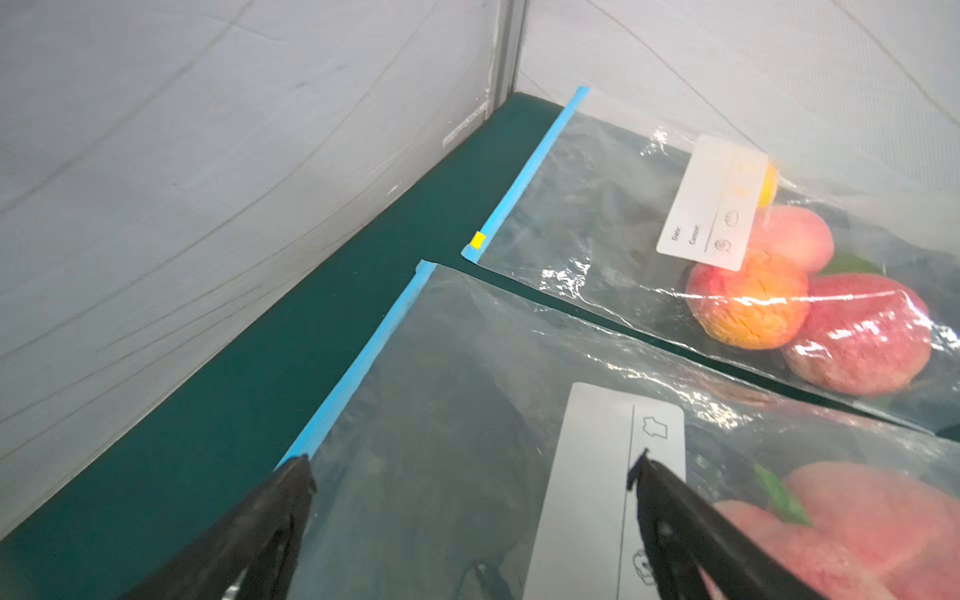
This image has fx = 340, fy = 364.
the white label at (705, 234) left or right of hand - Right.
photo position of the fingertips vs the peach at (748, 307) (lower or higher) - Lower.
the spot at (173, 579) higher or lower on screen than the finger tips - Lower.
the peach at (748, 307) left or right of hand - Right.
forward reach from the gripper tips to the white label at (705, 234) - 16.7cm.
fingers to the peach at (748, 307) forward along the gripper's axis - 12.6cm.
